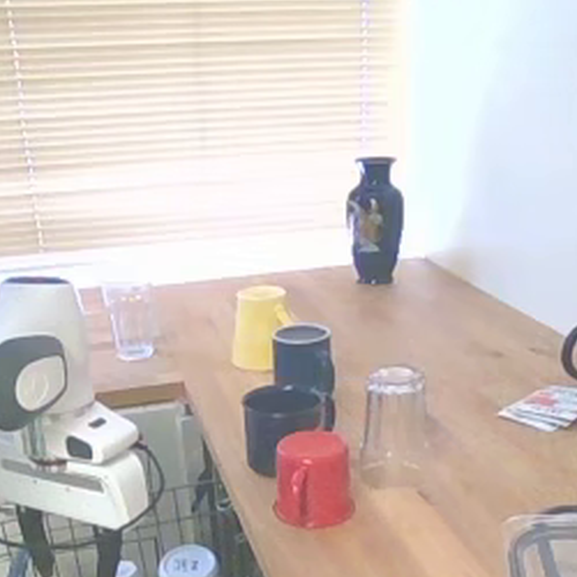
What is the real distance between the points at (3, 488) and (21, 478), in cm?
3.5
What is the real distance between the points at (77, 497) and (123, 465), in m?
0.071
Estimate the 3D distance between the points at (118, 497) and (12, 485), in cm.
15.2
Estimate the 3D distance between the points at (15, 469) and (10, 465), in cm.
0.9
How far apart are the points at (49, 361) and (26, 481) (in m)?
0.190
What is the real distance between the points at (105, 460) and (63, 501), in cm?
8.8
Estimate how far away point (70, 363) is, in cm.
89.2
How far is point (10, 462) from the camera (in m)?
0.982
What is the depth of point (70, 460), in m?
0.913
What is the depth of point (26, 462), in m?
0.969
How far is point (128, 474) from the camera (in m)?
0.911
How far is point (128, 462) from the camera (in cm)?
91.4
